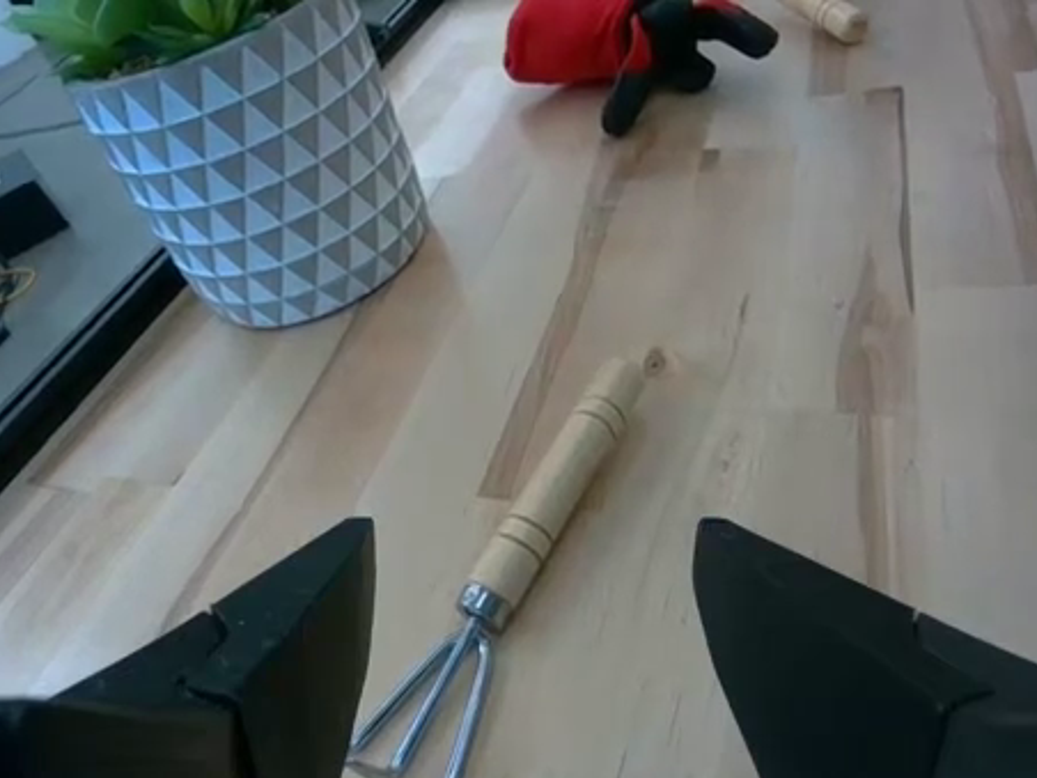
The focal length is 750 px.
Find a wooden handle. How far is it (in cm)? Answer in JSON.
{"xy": [517, 551], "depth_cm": 21.5}
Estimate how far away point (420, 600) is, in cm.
23.1
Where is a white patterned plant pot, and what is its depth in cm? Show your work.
Pixel: (251, 134)
Edges: (214, 49), (311, 317)
Apparent size = sqrt((311 - 214)^2 + (317 - 49)^2) = 285 px
Actual size ≈ 12.0 cm
Distance = focal length * actual size / apparent size = 750 * 12.0 / 285 = 31.6 cm
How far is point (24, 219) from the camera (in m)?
3.07
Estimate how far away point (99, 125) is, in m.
0.30
